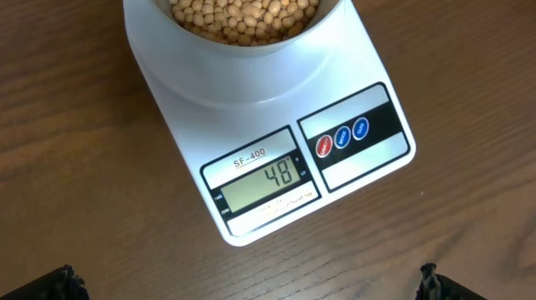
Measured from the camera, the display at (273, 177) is 0.241 metres away.
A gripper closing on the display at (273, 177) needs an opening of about 0.018 metres.
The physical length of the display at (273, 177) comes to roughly 0.051 metres.
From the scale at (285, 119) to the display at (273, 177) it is 0.040 metres.
